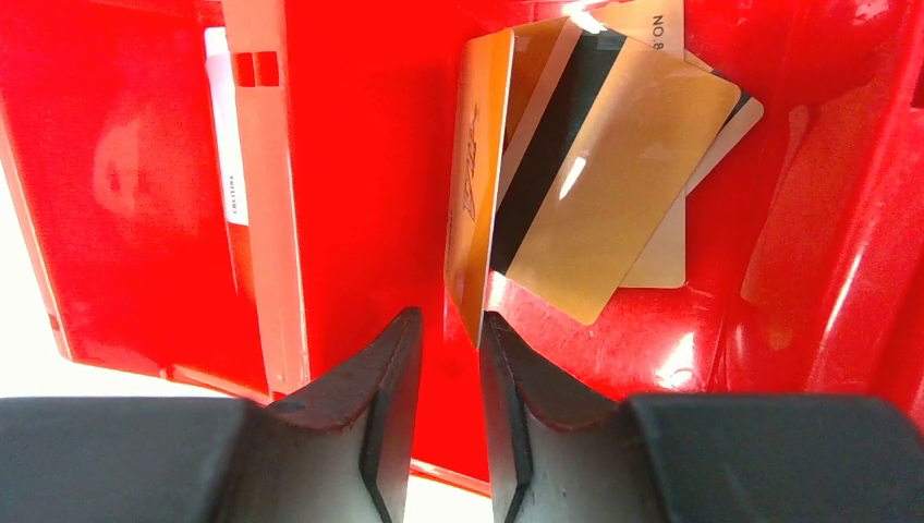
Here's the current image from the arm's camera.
Is the gold credit card seen at <640, 108> positioned less than 6 cm from the arm's fingertips?
a) Yes
b) No
b
